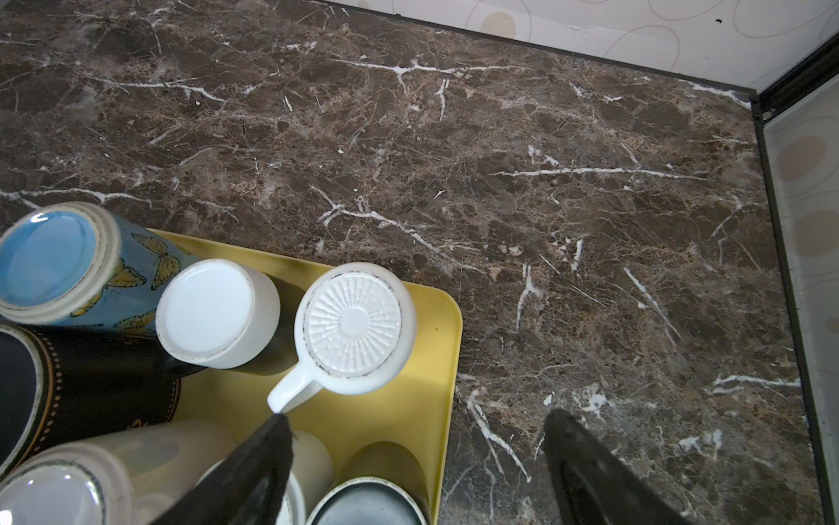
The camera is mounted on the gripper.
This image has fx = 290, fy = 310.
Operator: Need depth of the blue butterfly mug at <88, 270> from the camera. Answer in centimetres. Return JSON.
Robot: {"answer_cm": 19.6}
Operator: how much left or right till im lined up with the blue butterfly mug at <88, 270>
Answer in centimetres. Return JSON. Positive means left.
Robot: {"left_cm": 21.9}
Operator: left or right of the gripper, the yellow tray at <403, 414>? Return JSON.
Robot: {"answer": "left"}
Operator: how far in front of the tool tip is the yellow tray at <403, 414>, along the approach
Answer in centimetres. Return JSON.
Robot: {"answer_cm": 12.4}
